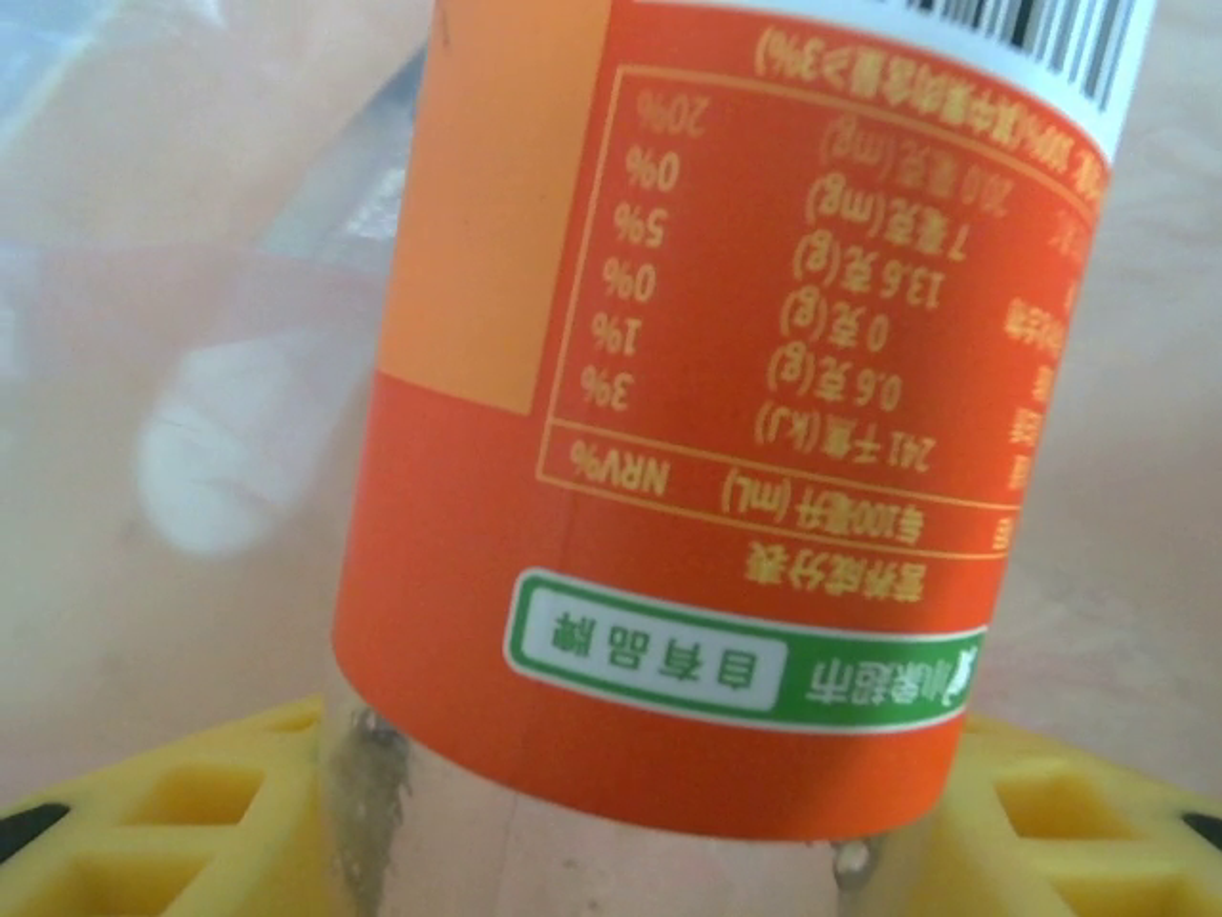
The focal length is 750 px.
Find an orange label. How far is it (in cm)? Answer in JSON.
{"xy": [676, 591], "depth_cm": 5.3}
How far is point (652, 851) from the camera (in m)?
0.057
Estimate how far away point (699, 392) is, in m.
0.051
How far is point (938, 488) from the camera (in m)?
0.056
